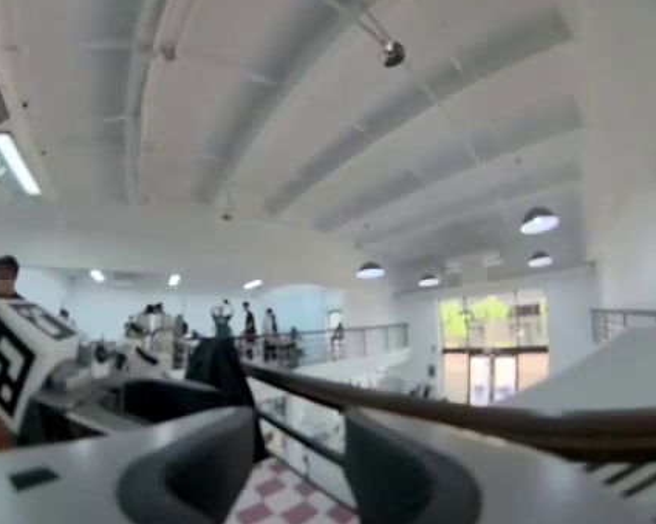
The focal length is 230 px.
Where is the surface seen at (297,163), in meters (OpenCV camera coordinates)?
(-0.499, -1.760, 4.035)

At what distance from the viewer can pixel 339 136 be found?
3.522 metres

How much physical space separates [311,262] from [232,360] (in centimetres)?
525.2

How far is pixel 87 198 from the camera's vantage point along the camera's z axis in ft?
9.944

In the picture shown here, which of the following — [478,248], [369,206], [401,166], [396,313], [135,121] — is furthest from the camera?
[396,313]

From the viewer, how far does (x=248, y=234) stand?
5058mm

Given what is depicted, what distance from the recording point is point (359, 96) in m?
2.805

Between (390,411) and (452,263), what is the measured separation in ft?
23.569

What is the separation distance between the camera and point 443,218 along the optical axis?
545.7cm

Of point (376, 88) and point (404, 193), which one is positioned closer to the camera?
point (376, 88)

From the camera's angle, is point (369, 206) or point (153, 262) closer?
point (153, 262)

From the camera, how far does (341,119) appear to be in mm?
3183

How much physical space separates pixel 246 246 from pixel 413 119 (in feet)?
12.948

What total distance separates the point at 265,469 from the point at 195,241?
4687 millimetres

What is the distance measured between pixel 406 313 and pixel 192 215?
6927 millimetres

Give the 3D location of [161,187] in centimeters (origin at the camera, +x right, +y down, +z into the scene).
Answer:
(-299.5, -148.0, 364.9)

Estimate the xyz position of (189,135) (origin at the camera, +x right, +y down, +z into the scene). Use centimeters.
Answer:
(-184.5, -183.8, 277.7)

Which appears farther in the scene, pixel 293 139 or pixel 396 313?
pixel 396 313

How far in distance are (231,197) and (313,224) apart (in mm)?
2250

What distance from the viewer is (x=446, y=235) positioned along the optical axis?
6.499m

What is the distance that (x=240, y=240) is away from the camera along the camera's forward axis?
4934 millimetres

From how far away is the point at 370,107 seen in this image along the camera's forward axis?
9.851 ft

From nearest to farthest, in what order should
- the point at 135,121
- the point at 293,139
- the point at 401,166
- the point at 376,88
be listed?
the point at 135,121
the point at 376,88
the point at 293,139
the point at 401,166
